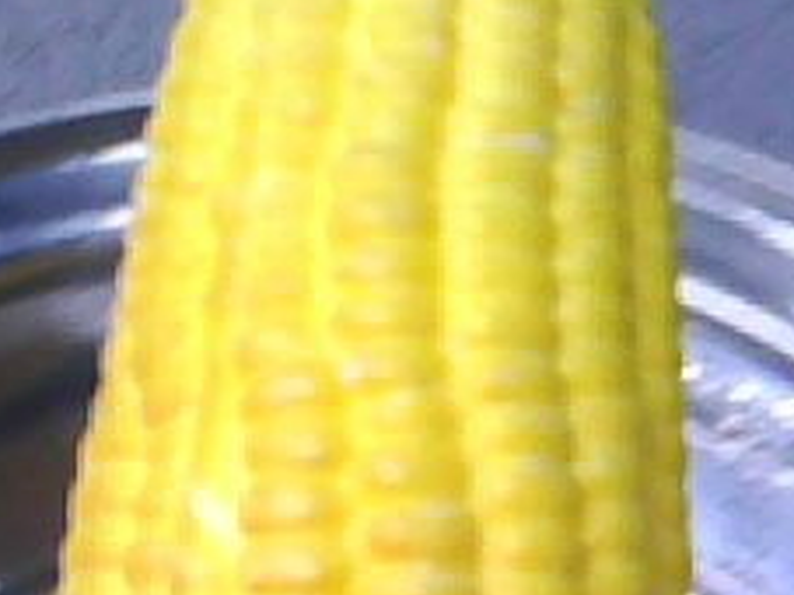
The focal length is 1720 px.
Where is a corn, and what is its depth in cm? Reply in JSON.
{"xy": [372, 572], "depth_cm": 9.3}
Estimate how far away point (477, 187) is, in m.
0.104
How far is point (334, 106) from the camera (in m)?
0.108
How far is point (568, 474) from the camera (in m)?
0.098
